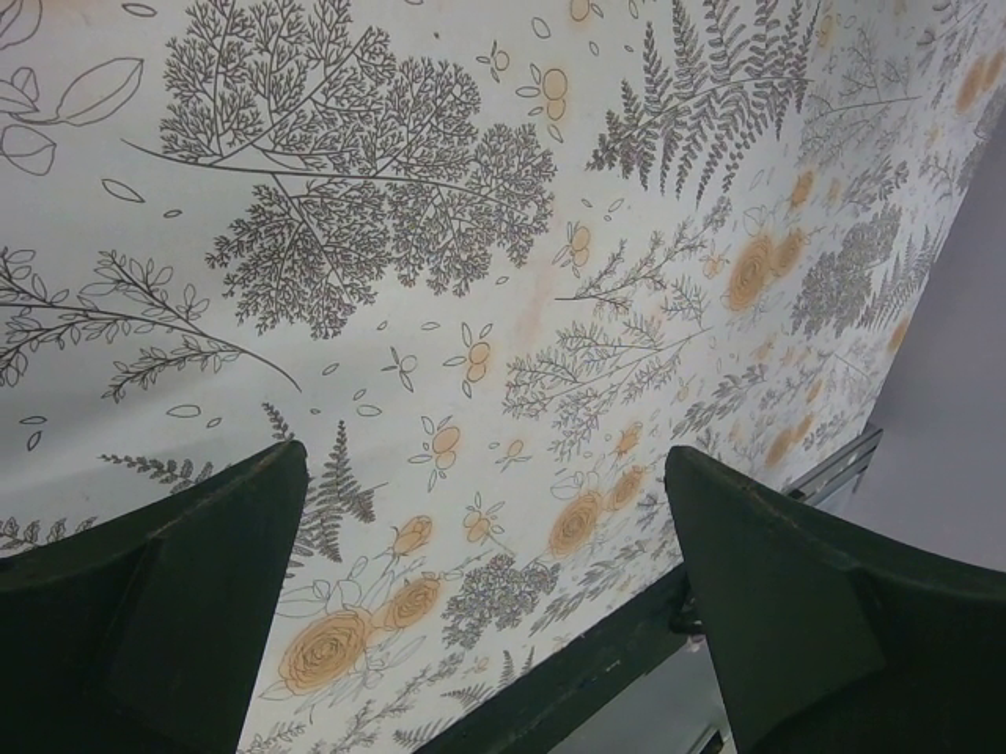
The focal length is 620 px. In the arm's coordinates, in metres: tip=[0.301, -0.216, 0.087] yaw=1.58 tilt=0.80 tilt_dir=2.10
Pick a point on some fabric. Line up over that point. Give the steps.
Fabric: pixel (491, 250)
Where the gripper would land: (342, 359)
Gap right in the image ~ 0.059 m
Gap up in the image ~ 0.023 m
Image right, in the arm's axes = (cos(yaw), sin(yaw)) = (cos(1.58), sin(1.58)) = (-0.009, 1.000)
Image up, in the arm's axes = (-sin(yaw), cos(yaw)) = (-1.000, -0.009)
Move = gap right * image right + gap up * image up = 0.059 * (-0.009, 1.000) + 0.023 * (-1.000, -0.009) = (-0.024, 0.059) m
New position = tip + move = (0.301, -0.216) + (-0.024, 0.059) = (0.277, -0.157) m
Length of the move = sqrt((-0.024)**2 + 0.059**2) = 0.064 m
Already lined up (within 0.02 m)? 0.064 >= 0.02, so no
